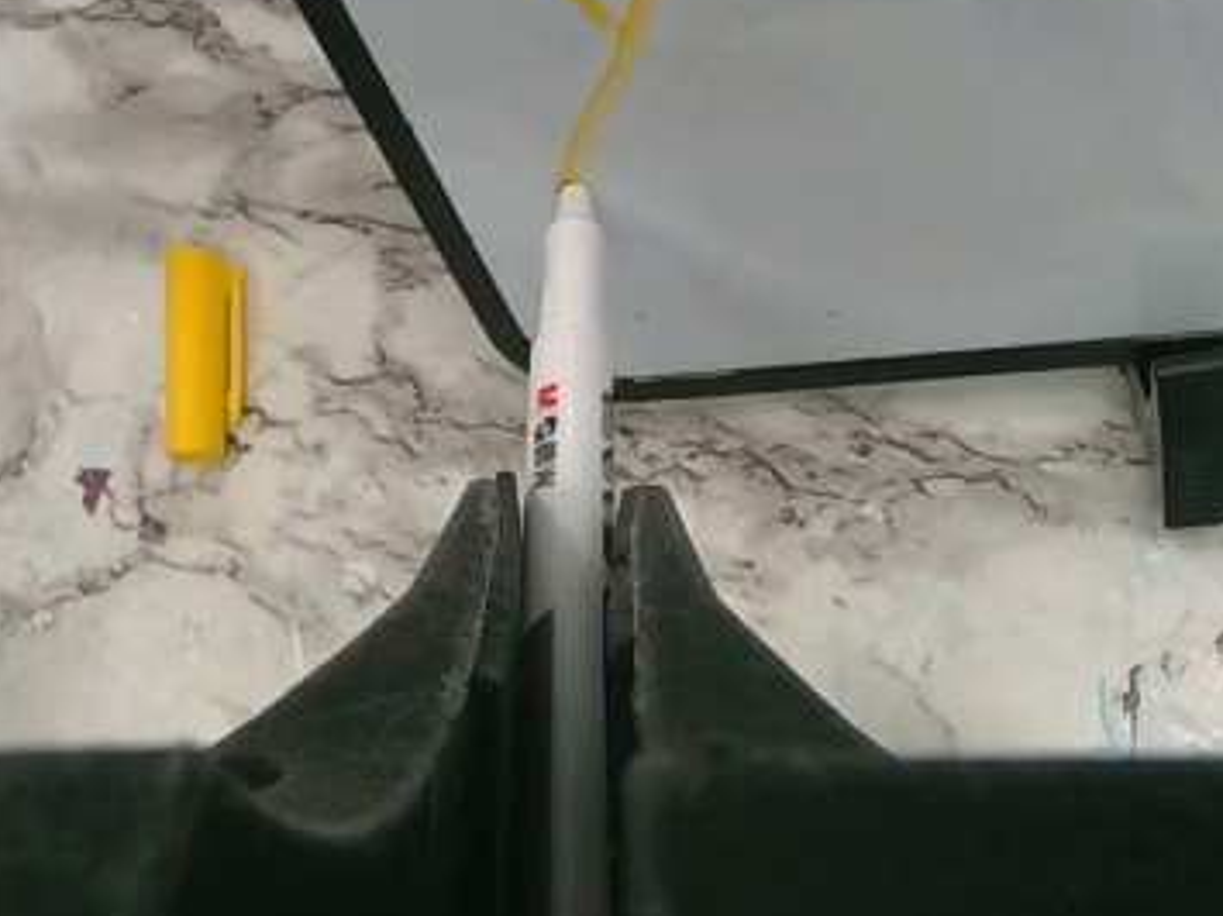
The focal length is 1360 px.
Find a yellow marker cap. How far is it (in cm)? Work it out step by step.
Position in the image: (208, 332)
Edge pixels: (206, 249), (206, 459)
Span in pixels = 459 - 249 = 210 px
Physical span ~ 4.1 cm
Distance from the camera = focal length * physical span / span in pixels = 1360 * 4.1 / 210 = 26.6 cm
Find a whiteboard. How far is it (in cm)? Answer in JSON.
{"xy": [1021, 67], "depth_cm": 16.3}
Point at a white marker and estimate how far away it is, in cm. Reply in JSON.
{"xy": [570, 370], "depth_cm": 15.7}
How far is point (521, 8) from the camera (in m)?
0.16
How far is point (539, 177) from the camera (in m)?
0.18
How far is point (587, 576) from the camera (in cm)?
13.3
